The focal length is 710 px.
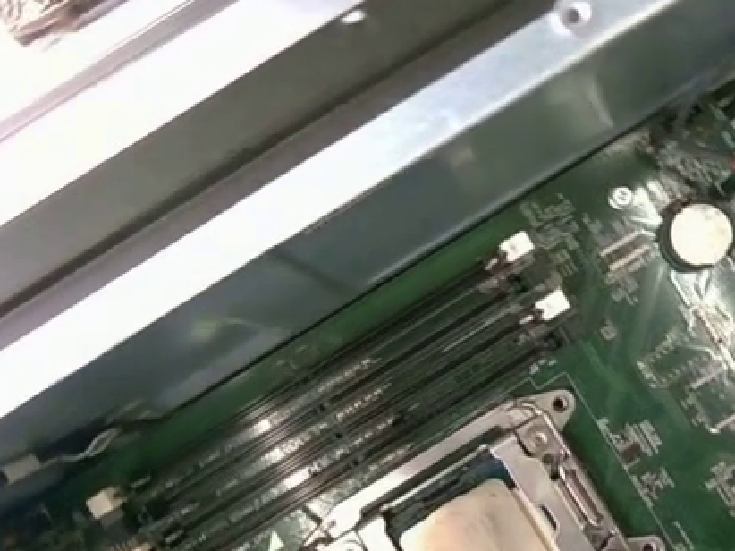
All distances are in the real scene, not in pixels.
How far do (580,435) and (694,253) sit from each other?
6.9 cm

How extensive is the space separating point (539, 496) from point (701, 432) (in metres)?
0.058

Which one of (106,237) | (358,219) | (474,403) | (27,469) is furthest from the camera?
(474,403)

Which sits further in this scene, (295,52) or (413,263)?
(413,263)

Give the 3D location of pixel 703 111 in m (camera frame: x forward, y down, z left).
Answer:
(0.225, -0.053, -0.109)

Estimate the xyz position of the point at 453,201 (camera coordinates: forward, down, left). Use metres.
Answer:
(0.180, -0.018, -0.022)

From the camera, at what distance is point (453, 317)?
0.226 meters

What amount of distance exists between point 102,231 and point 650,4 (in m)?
0.068

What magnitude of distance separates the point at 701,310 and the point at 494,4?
17.0 cm

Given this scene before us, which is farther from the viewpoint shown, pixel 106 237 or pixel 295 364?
pixel 295 364

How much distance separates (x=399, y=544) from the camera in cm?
21.7

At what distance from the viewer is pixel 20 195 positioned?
0.900 ft

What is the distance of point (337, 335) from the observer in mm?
230

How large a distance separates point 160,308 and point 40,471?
0.481 feet

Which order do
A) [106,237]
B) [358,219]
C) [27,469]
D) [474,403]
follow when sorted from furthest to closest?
[474,403] → [27,469] → [358,219] → [106,237]

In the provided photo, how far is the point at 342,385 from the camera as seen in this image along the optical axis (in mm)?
228

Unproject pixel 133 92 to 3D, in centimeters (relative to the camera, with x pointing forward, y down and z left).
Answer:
(27.6, -6.6, 8.5)

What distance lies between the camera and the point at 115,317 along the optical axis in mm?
85

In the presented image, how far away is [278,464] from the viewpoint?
0.228 meters

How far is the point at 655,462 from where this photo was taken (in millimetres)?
216

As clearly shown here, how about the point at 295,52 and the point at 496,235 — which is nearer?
the point at 295,52

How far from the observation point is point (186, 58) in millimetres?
275

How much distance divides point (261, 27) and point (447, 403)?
154mm
